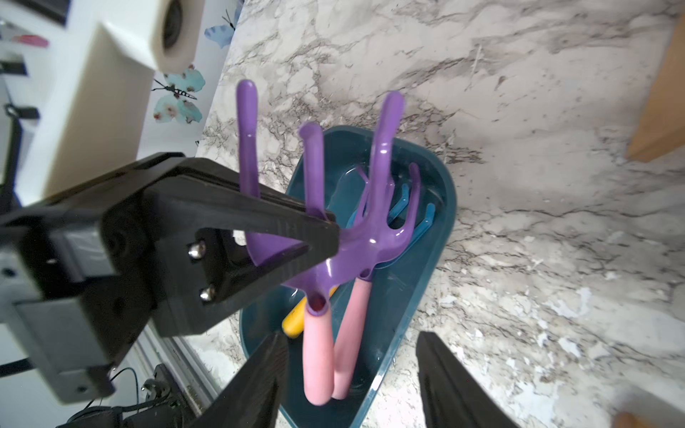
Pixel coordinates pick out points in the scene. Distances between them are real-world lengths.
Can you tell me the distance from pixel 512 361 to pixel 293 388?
0.20 meters

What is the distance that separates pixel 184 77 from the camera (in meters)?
0.54

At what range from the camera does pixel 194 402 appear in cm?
37.9

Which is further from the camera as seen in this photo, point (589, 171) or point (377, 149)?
point (589, 171)

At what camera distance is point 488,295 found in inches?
7.88

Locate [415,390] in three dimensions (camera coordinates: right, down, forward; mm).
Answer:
(65, 151, 218)

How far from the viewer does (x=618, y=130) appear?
17.5 centimetres

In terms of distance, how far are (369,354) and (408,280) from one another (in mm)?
80

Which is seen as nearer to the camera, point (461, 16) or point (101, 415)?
point (461, 16)

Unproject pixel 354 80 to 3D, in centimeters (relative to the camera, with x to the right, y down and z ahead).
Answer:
(1.5, -16.3, 31.7)

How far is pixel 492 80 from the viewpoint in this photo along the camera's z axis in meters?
0.23

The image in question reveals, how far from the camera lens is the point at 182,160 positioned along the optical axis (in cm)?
11.6

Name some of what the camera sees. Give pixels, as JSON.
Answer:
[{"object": "rake", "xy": [358, 245]}]

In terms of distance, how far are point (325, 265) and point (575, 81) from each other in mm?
243

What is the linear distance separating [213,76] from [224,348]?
0.57m

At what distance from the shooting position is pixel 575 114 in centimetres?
18.9

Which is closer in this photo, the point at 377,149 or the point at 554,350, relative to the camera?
the point at 377,149

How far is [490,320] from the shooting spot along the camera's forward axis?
0.20 metres
